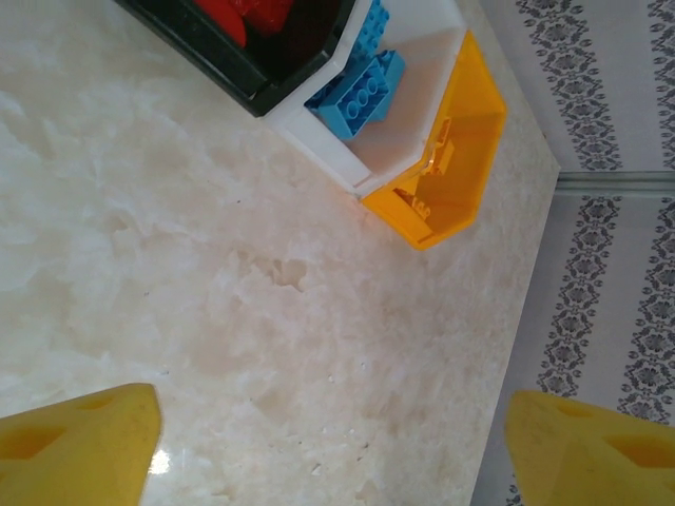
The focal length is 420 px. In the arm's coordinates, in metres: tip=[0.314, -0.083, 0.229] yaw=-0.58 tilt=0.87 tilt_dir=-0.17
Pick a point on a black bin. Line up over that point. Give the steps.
Black bin: pixel (253, 90)
Spot straight below the gripper: (59, 277)
Offset right in the picture ≈ 0.109 m
Offset up in the picture ≈ 0.116 m
Picture right, in the arm's axes = (cos(yaw), sin(yaw)) = (cos(-0.58), sin(-0.58)) = (0.836, -0.548)
Picture up, in the arm's axes = (-sin(yaw), cos(yaw)) = (0.548, 0.836)
Move = offset right · picture right + offset up · picture up = 0.109 · (0.836, -0.548) + 0.116 · (0.548, 0.836) = (0.155, 0.037) m
Goal = tip + move = (0.314, -0.083) + (0.155, 0.037) = (0.469, -0.046) m
Distance to move = √(0.155² + 0.037²) = 0.159 m
Already lined up (within 0.02 m)? 0.159 ≥ 0.02, so no
